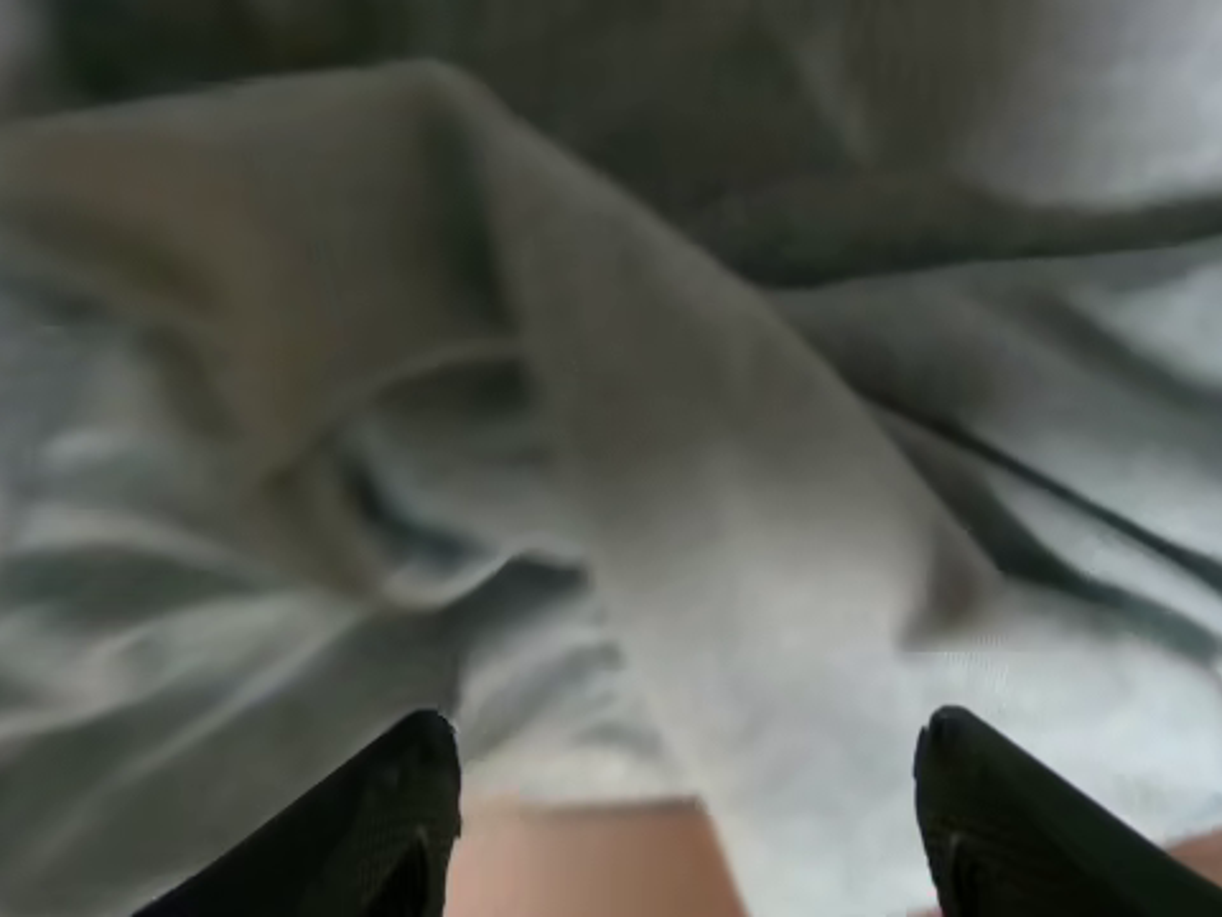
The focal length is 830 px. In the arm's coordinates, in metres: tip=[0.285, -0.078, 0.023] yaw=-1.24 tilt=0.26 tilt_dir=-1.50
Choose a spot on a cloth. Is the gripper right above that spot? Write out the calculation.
Cloth: at (385, 421)
Spot straight below the gripper: (638, 611)
Gap right in the image ≈ -0.028 m
Gap up in the image ≈ 0.034 m
Image right, in the arm's axes = (cos(yaw), sin(yaw)) = (cos(-1.24), sin(-1.24)) = (0.325, -0.946)
Image up, in the arm's axes = (-sin(yaw), cos(yaw)) = (0.946, 0.325)
Move = gap right × image right + gap up × image up = -0.028 × (0.325, -0.946) + 0.034 × (0.946, 0.325) = (0.023, 0.038) m
Goal = tip + move = (0.285, -0.078) + (0.023, 0.038) = (0.308, -0.040) m
Distance to move = √(0.023² + 0.038²) = 0.044 m
Lined up (within 0.02 m)? 0.044 ≥ 0.02, so no
